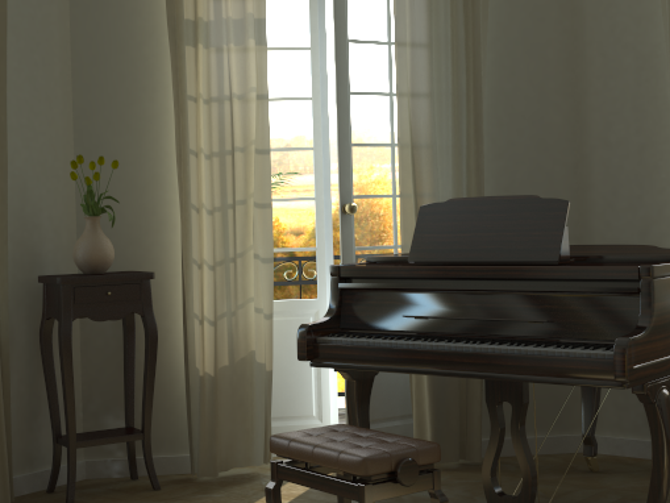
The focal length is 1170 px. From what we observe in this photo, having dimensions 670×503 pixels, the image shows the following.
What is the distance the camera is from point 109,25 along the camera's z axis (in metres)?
6.26

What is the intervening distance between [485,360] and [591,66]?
2.61m

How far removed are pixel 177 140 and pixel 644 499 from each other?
294cm

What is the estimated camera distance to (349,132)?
21.2 feet

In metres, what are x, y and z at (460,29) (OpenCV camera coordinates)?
(0.68, -1.20, 6.33)

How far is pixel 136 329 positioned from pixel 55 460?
0.82 meters

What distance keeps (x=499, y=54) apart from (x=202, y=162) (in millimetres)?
1785

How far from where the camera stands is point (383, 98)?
663cm

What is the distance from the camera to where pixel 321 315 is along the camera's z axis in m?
6.76

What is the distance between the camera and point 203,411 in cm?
616

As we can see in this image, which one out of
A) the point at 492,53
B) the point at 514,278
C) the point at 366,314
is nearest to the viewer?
the point at 514,278

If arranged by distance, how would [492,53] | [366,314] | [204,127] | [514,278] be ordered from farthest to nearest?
1. [492,53]
2. [204,127]
3. [366,314]
4. [514,278]

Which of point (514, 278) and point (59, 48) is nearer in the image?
point (514, 278)

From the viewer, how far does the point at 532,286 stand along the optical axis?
464 cm

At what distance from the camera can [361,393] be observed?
17.5 ft

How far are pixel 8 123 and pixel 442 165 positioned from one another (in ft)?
7.57

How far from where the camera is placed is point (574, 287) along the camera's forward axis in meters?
4.53

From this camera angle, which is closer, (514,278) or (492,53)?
(514,278)

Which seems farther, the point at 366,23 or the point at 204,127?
the point at 366,23

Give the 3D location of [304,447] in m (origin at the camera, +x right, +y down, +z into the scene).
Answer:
(-0.11, 0.71, 4.24)

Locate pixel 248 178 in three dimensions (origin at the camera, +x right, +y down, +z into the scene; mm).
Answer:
(-469, -394, 6271)

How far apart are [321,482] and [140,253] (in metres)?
2.50

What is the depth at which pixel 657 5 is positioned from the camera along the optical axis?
6.31m
